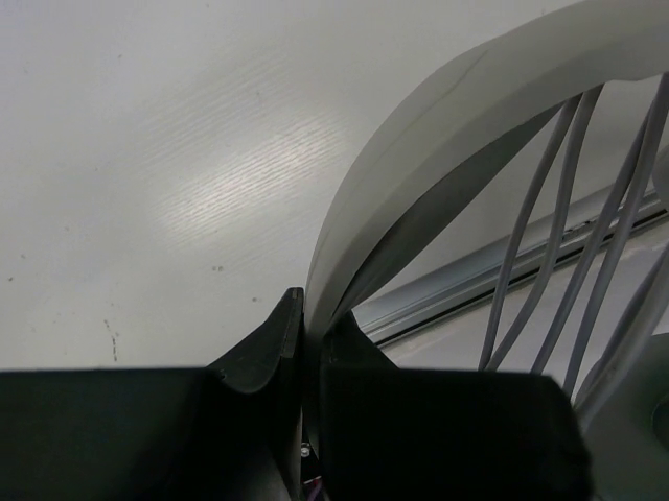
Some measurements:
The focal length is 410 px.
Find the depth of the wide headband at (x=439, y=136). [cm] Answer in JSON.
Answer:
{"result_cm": 8.3}
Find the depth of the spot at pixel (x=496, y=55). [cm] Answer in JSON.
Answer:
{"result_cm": 8.6}
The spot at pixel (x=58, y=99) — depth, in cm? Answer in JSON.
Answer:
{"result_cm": 32.1}
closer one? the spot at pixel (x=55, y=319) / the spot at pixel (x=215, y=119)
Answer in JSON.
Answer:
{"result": "spot at pixel (x=215, y=119)"}
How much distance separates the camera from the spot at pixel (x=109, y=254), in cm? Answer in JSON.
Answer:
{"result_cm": 34.7}
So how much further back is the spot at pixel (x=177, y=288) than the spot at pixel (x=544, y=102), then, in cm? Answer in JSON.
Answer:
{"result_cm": 27.6}
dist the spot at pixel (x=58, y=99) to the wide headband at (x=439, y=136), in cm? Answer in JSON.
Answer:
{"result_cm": 35.2}
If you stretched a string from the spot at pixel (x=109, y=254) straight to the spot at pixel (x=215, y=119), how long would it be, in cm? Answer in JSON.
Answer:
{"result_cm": 14.8}
